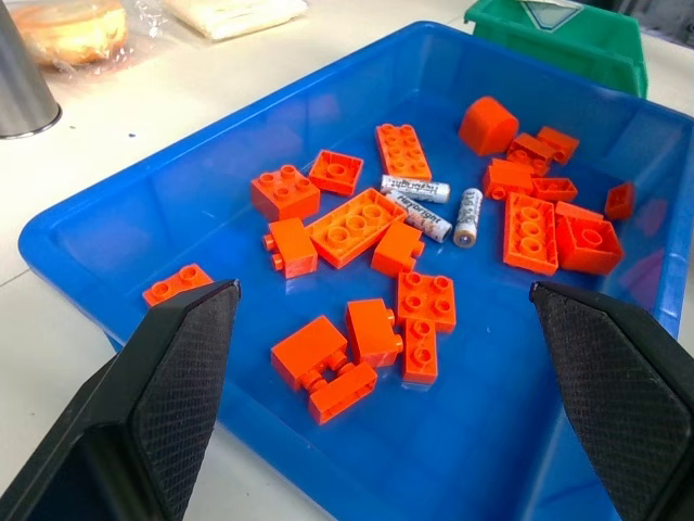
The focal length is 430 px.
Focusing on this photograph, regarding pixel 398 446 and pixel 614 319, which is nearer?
pixel 614 319

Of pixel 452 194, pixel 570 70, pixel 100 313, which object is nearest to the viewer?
pixel 100 313

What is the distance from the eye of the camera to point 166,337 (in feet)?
0.225

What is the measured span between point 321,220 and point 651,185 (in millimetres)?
243

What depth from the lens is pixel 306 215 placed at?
260mm

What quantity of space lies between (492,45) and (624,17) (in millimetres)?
161

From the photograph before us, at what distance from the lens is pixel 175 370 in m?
0.067

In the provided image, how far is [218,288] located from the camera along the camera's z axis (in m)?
0.090

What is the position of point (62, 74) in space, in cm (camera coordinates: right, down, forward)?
(-23.4, -15.6, 34.6)

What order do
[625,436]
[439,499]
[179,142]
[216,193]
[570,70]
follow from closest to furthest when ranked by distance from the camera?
[625,436] → [439,499] → [179,142] → [216,193] → [570,70]

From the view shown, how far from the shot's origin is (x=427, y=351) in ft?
0.651

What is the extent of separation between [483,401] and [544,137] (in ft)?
0.767

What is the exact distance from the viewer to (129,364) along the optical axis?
6.4cm

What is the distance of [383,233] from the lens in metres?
0.251

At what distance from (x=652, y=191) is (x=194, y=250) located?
299mm

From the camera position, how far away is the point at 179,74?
0.384 meters

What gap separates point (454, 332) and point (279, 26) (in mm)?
415

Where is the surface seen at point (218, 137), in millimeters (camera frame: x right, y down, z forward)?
(-65, -64, 218)

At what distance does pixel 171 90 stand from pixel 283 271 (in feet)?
0.770

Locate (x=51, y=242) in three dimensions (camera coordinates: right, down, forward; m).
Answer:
(-0.113, -0.008, 0.162)

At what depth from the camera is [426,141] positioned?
0.335 m

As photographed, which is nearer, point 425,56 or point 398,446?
point 398,446

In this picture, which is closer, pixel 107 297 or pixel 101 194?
pixel 107 297
